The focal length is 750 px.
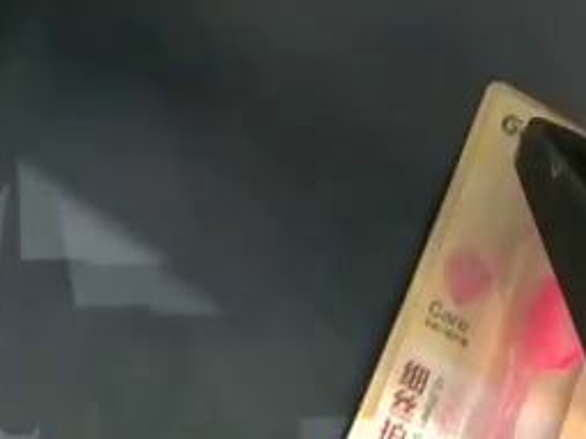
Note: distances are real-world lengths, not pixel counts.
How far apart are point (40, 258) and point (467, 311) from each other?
104mm

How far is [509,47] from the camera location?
219 millimetres

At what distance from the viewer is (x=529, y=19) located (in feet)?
0.74

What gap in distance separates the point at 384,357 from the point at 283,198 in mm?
44

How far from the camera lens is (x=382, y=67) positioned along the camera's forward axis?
0.20 m

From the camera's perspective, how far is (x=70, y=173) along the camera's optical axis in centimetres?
17.0

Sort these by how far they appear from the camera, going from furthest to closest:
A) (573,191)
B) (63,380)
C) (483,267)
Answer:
(483,267), (63,380), (573,191)

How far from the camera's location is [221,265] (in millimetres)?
179

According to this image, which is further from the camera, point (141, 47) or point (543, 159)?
point (141, 47)

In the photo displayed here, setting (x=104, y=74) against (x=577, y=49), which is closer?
(x=104, y=74)

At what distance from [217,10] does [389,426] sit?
109 millimetres

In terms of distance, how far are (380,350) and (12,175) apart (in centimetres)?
9.6

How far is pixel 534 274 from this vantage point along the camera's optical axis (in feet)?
0.67

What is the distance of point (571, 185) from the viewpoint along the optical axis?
11.4 centimetres

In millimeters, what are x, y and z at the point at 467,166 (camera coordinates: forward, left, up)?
(205, -43, 14)

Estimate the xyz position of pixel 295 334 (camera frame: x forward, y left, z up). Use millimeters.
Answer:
(182, 0, -27)

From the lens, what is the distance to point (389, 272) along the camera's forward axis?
0.19 m

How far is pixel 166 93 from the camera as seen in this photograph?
0.18m

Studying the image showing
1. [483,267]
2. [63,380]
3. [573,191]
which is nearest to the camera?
[573,191]

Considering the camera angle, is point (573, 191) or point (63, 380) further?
point (63, 380)

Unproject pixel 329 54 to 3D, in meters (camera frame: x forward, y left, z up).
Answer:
(0.199, -0.009, 0.043)

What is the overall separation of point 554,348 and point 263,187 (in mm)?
82

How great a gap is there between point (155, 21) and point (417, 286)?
91mm
